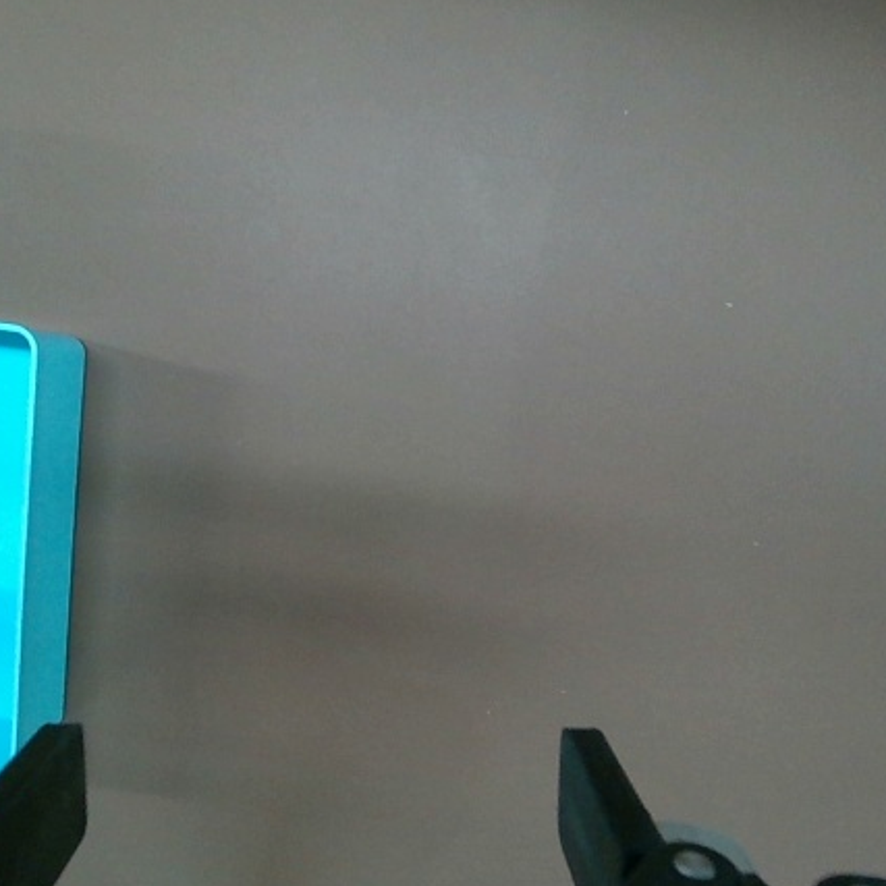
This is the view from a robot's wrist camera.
Distance from the claw tips to the blue bin at [52, 559] is estimated at 0.445 m.
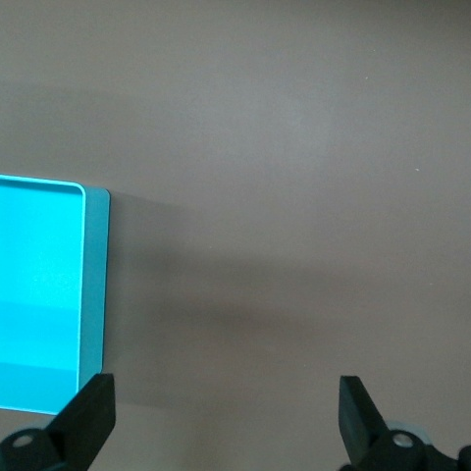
Distance from the claw tips to the bin at [96, 294] is estimated at 0.450 m.
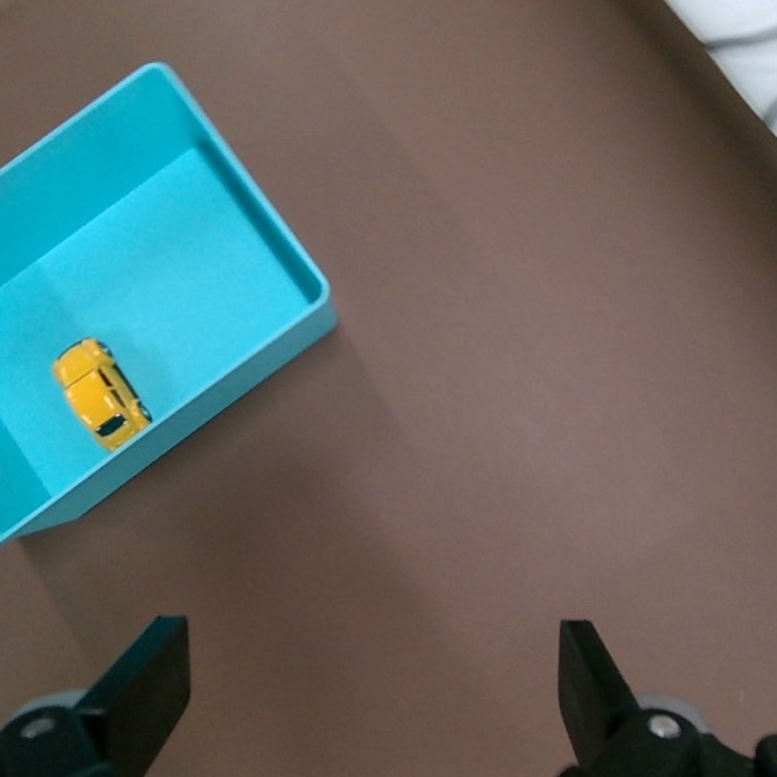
Distance from the claw tips to the car at [97, 394] is estimated at 0.448 m.
